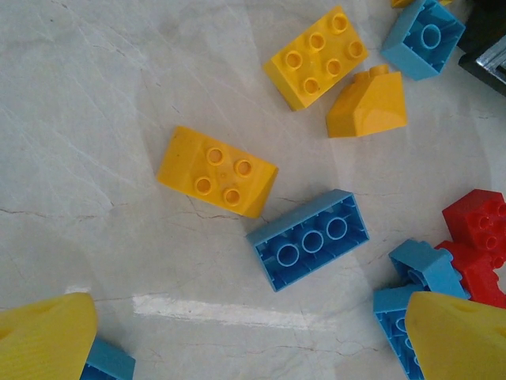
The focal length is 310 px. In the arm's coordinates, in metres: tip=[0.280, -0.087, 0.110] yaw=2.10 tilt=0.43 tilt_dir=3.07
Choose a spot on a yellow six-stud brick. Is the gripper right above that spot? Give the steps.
Yellow six-stud brick: at (317, 57)
Spot straight below the gripper: (210, 235)
Error right in the picture ≈ 0.055 m
Error up in the picture ≈ 0.098 m
Picture right, in the arm's axes = (cos(yaw), sin(yaw)) = (cos(2.10), sin(2.10)) = (-0.505, 0.863)
Picture up, in the arm's axes = (-sin(yaw), cos(yaw)) = (-0.863, -0.505)
Move = error right × picture right + error up × picture up = 0.055 × (-0.505, 0.863) + 0.098 × (-0.863, -0.505) = (-0.112, -0.002) m
New position = tip + move = (0.280, -0.087) + (-0.112, -0.002) = (0.168, -0.089) m
Length of the move = √((-0.112)² + (-0.002)²) = 0.112 m
Lined up (within 0.02 m)? 0.112 ≥ 0.02, so no
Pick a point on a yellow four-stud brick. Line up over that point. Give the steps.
Yellow four-stud brick: at (218, 172)
Spot straight below the gripper: (210, 235)
Error right in the picture ≈ 0.002 m
Error up in the picture ≈ 0.038 m
Picture right, in the arm's axes = (cos(yaw), sin(yaw)) = (cos(2.10), sin(2.10)) = (-0.505, 0.863)
Picture up, in the arm's axes = (-sin(yaw), cos(yaw)) = (-0.863, -0.505)
Move = error right × picture right + error up × picture up = 0.002 × (-0.505, 0.863) + 0.038 × (-0.863, -0.505) = (-0.034, -0.017) m
New position = tip + move = (0.280, -0.087) + (-0.034, -0.017) = (0.246, -0.104) m
Length of the move = √((-0.034)² + (-0.017)²) = 0.038 m
Lined up to begin with (within 0.02 m)? 0.038 ≥ 0.02, so no
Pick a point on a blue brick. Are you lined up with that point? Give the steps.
Blue brick: at (309, 239)
Spot straight below the gripper: (210, 235)
Error right in the picture ≈ 0.055 m
Error up in the picture ≈ -0.002 m
Picture right, in the arm's axes = (cos(yaw), sin(yaw)) = (cos(2.10), sin(2.10)) = (-0.505, 0.863)
Picture up, in the arm's axes = (-sin(yaw), cos(yaw)) = (-0.863, -0.505)
Move = error right × picture right + error up × picture up = 0.055 × (-0.505, 0.863) + (-0.002) × (-0.863, -0.505) = (-0.026, 0.048) m
New position = tip + move = (0.280, -0.087) + (-0.026, 0.048) = (0.254, -0.039) m
Length of the move = √((-0.026)² + 0.048²) = 0.055 m
Lined up (within 0.02 m)? 0.055 ≥ 0.02, so no
